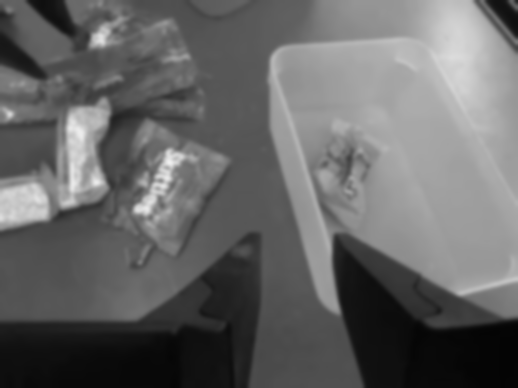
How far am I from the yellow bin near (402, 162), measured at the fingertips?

about 21.2 centimetres

